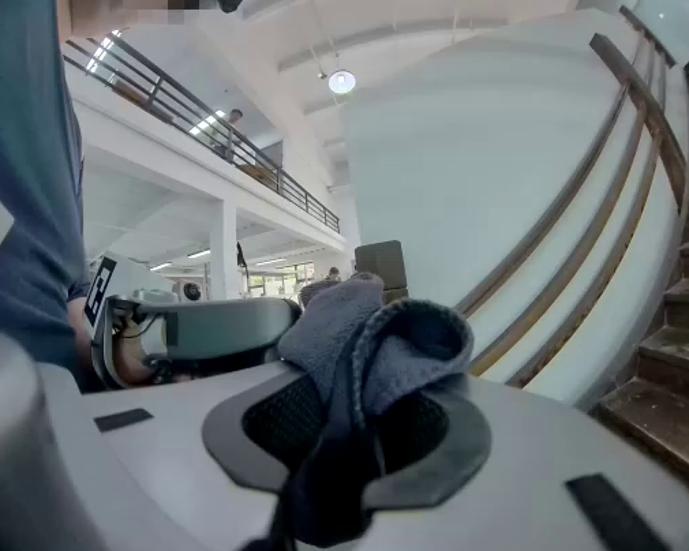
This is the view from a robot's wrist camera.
Find the distance between the spot at <433, 83> and the spot at <521, 225>. (in inches)
31 inches
What's the z-distance of the spot at <369, 70> from the camera in inches?
135 inches
does the camera sit more than 20 inches from the spot at <431, 233>
Yes
please estimate depth for the spot at <467, 102>
(in inches)
26 inches
